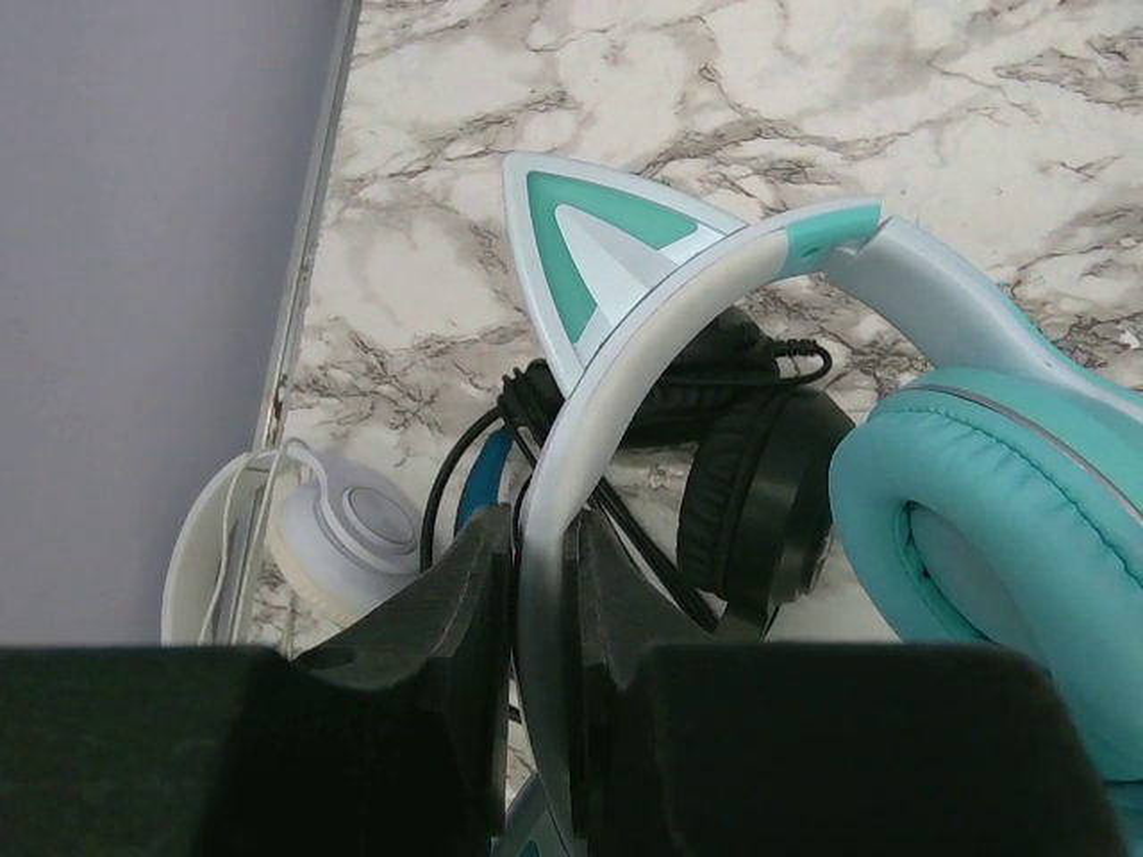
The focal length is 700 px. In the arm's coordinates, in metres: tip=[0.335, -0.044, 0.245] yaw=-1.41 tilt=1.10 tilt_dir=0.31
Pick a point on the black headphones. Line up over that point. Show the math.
Black headphones: at (756, 518)
Spot straight below the gripper: (686, 557)
Error right in the image ≈ 0.039 m
Error up in the image ≈ 0.012 m
Image right, in the arm's axes = (cos(yaw), sin(yaw)) = (cos(-1.41), sin(-1.41)) = (0.160, -0.987)
Image up, in the arm's axes = (-sin(yaw), cos(yaw)) = (0.987, 0.160)
Move = error right × image right + error up × image up = 0.039 × (0.160, -0.987) + 0.012 × (0.987, 0.160) = (0.018, -0.037) m
New position = tip + move = (0.335, -0.044) + (0.018, -0.037) = (0.353, -0.081) m
Distance to move = √(0.018² + (-0.037)²) = 0.041 m
Lined up to begin with (within 0.02 m)? 0.041 ≥ 0.02, so no
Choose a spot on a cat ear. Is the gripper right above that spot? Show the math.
Cat ear: at (597, 232)
Spot straight below the gripper: (686, 557)
Error right in the image ≈ 0.015 m, ignoring height (the point only appears left of the landing spot because of the viewpoint)
Error up in the image ≈ 0.060 m
Image right, in the arm's axes = (cos(yaw), sin(yaw)) = (cos(-1.41), sin(-1.41)) = (0.160, -0.987)
Image up, in the arm's axes = (-sin(yaw), cos(yaw)) = (0.987, 0.160)
Move = error right × image right + error up × image up = 0.015 × (0.160, -0.987) + 0.060 × (0.987, 0.160) = (0.062, -0.005) m
New position = tip + move = (0.335, -0.044) + (0.062, -0.005) = (0.397, -0.049) m
Distance to move = √(0.062² + (-0.005)²) = 0.062 m
Lined up (within 0.02 m)? 0.062 ≥ 0.02, so no
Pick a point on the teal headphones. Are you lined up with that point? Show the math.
Teal headphones: at (986, 491)
Spot straight below the gripper: (686, 557)
Error right in the image ≈ 0.087 m
Error up in the image ≈ 0.005 m
Image right, in the arm's axes = (cos(yaw), sin(yaw)) = (cos(-1.41), sin(-1.41)) = (0.160, -0.987)
Image up, in the arm's axes = (-sin(yaw), cos(yaw)) = (0.987, 0.160)
Move = error right × image right + error up × image up = 0.087 × (0.160, -0.987) + 0.005 × (0.987, 0.160) = (0.019, -0.085) m
New position = tip + move = (0.335, -0.044) + (0.019, -0.085) = (0.354, -0.129) m
Distance to move = √(0.019² + (-0.085)²) = 0.087 m
Lined up (within 0.02 m)? 0.087 ≥ 0.02, so no
